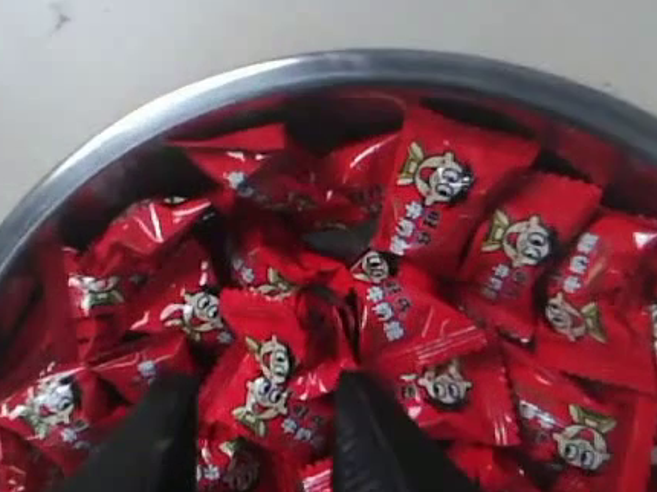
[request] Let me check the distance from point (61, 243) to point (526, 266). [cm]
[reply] 11 cm.
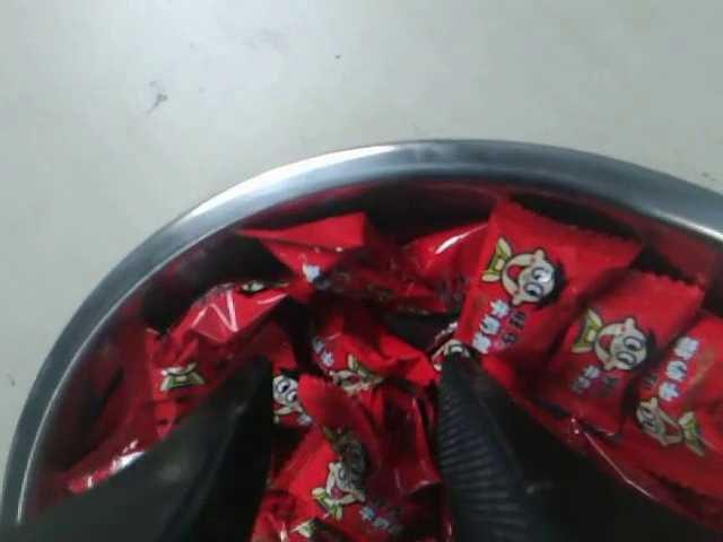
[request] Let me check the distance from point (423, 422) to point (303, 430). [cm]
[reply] 3 cm.
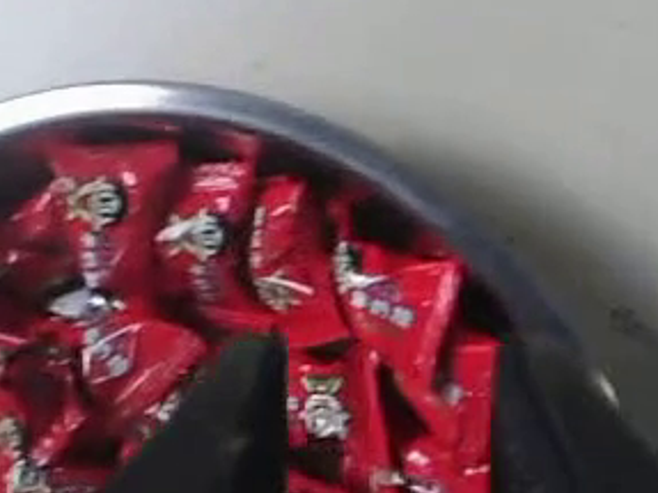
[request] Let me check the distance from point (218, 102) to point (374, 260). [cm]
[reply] 5 cm.
